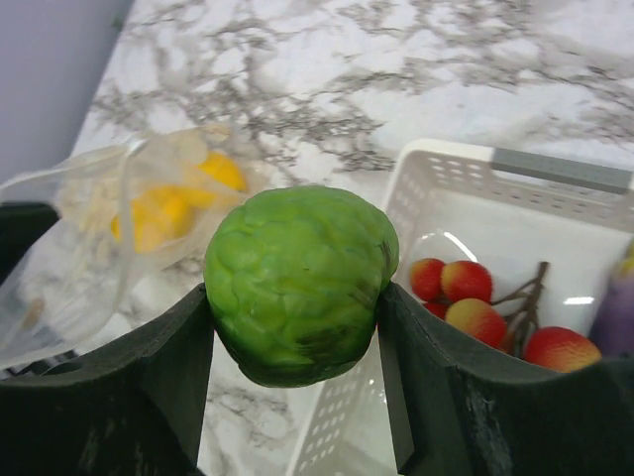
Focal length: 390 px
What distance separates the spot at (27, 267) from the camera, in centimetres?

The spot at (27, 267) sits about 64.2 centimetres away.

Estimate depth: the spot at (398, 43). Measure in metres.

0.405 metres.

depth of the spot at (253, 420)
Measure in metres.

About 0.405 metres from the camera.

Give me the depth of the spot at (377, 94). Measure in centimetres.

The spot at (377, 94) sits about 40.5 centimetres away.

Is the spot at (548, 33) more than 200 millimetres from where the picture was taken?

yep

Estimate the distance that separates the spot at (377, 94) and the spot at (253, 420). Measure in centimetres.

I get 36.5 centimetres.

